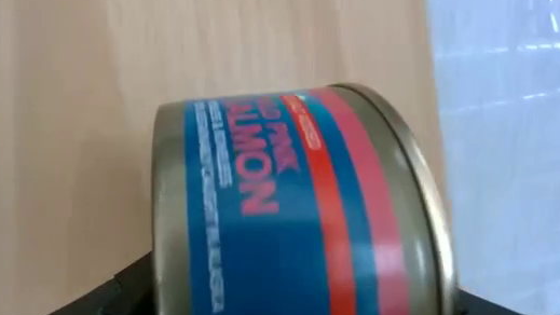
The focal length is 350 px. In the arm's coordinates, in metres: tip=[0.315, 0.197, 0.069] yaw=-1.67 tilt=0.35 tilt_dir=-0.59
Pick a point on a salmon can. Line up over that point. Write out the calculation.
Salmon can: pixel (298, 235)
Going straight down, the gripper lands at: (265, 247)
Error right in the image ~ -0.008 m, after correcting for the viewing angle (in raw pixels, the point is right of the landing spot)
Error up in the image ~ 0.013 m
Image right, in the arm's axes = (cos(yaw), sin(yaw)) = (cos(-1.67), sin(-1.67)) = (-0.099, -0.995)
Image up, in the arm's axes = (-sin(yaw), cos(yaw)) = (0.995, -0.099)
Move = error right * image right + error up * image up = -0.008 * (-0.099, -0.995) + 0.013 * (0.995, -0.099) = (0.014, 0.007) m
New position = tip + move = (0.315, 0.197) + (0.014, 0.007) = (0.329, 0.204) m
Distance to move = sqrt(0.014**2 + 0.007**2) = 0.016 m
Lined up before the move (within 0.02 m)? 0.016 < 0.02, so yes
